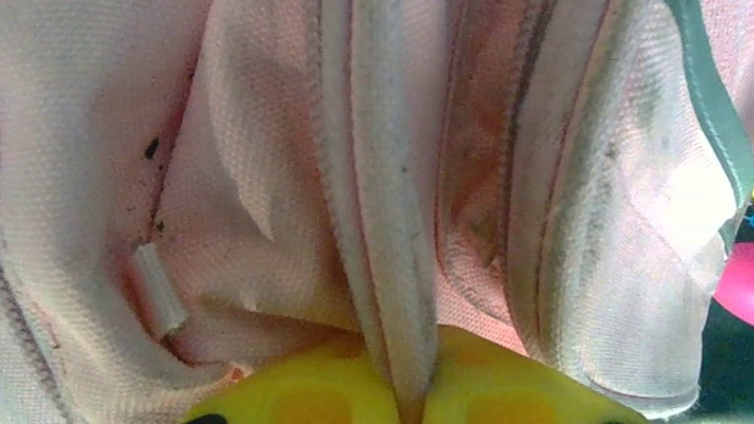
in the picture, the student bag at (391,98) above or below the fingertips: Above.
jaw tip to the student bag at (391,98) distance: 4.7 centimeters.
